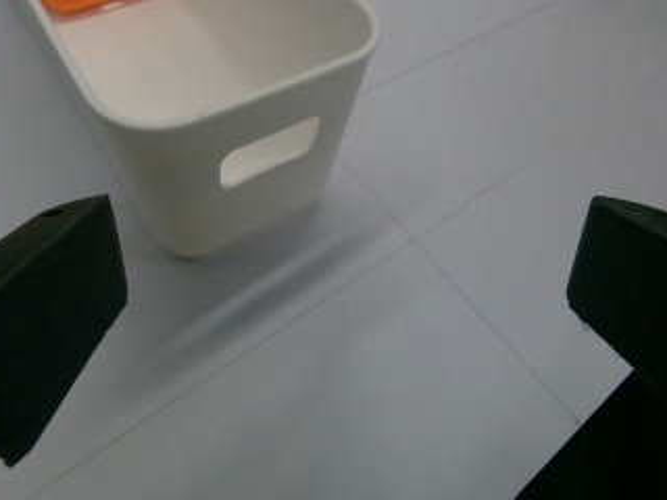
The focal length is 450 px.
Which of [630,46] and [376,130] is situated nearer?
[376,130]

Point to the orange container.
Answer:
[71,7]

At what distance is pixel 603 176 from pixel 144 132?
0.254 metres

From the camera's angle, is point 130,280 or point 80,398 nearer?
point 80,398

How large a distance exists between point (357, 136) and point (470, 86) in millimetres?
88

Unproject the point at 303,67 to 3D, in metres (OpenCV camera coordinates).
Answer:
(-0.014, -0.082, 0.204)

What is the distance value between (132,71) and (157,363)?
0.549 feet

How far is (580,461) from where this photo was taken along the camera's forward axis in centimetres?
18.7

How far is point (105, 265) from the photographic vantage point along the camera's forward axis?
0.082m

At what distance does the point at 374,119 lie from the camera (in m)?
0.261

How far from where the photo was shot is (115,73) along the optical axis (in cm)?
24.8

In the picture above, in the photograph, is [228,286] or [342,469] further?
[228,286]

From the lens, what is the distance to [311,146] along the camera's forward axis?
175mm

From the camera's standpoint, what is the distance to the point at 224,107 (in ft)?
0.414

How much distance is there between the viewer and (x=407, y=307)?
0.209 metres

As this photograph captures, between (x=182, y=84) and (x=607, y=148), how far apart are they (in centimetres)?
25.4

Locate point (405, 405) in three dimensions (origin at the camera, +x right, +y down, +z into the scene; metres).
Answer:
(0.030, 0.064, 0.188)

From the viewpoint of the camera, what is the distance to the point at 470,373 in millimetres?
199
